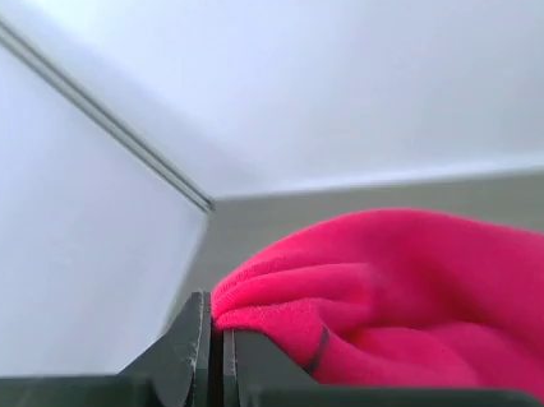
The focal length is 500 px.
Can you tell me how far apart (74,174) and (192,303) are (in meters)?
0.845

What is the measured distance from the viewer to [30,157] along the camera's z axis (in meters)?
0.831

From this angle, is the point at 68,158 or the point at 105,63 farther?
the point at 68,158

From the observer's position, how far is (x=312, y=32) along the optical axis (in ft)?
2.058

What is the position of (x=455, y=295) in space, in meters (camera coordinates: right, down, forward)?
(0.061, 0.031, 0.171)

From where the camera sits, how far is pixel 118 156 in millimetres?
965

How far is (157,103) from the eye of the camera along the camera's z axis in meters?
0.856

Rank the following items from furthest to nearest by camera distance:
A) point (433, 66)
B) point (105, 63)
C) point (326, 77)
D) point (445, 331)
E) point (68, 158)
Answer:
1. point (68, 158)
2. point (105, 63)
3. point (326, 77)
4. point (433, 66)
5. point (445, 331)

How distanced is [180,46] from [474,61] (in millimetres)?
382

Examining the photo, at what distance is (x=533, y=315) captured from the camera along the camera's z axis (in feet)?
0.561

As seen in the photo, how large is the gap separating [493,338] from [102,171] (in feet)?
2.857

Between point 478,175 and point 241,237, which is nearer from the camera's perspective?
point 478,175

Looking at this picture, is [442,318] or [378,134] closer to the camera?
[442,318]

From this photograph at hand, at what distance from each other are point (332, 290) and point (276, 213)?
0.767 meters

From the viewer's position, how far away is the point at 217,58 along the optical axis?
2.346 feet

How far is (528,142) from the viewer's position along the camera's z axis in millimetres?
678

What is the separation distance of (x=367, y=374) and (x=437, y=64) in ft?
1.847

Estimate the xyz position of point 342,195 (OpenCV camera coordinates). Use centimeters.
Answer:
(11.4, -1.1, 83.2)

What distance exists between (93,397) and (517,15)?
0.599 metres

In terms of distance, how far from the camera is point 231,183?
101.6 centimetres

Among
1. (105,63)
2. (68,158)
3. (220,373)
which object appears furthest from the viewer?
(68,158)

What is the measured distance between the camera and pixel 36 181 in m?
0.838

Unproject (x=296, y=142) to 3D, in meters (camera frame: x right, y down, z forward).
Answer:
(0.039, -0.098, 0.830)
